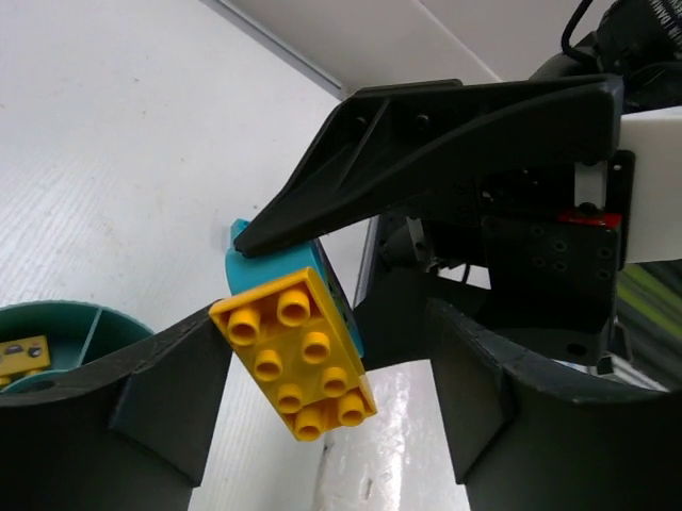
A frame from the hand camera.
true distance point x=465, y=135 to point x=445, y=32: 22.0 inches
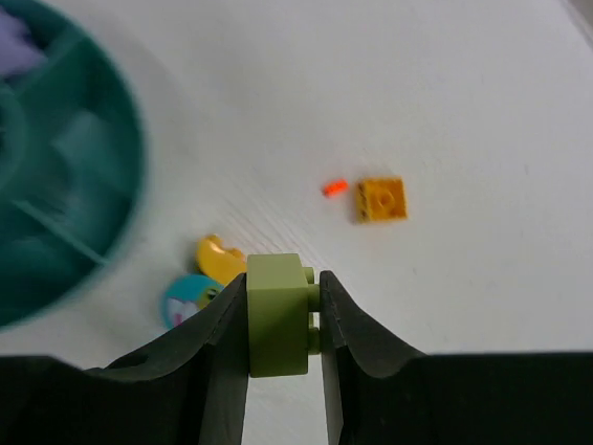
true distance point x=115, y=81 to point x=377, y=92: 8.3 inches
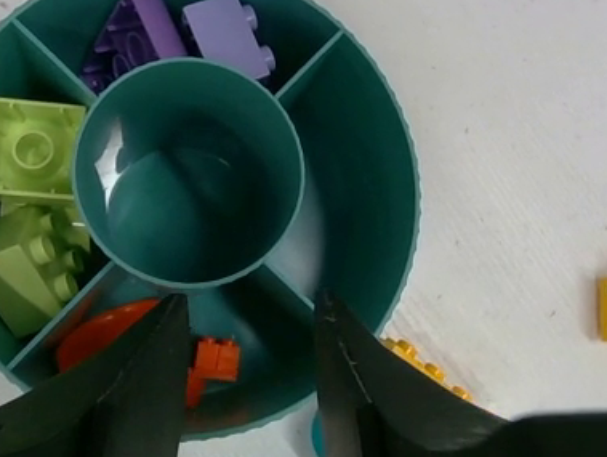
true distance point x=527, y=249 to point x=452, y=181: 2.0 inches
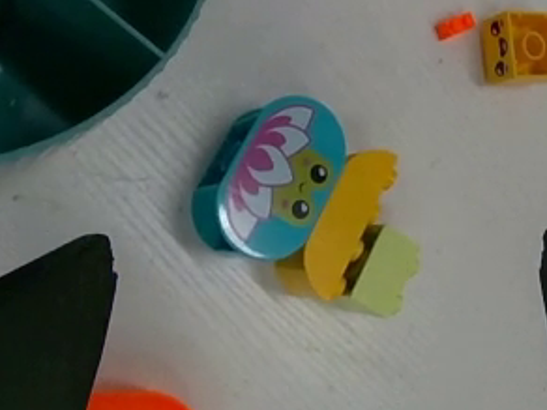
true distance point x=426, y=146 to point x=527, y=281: 3.3 inches
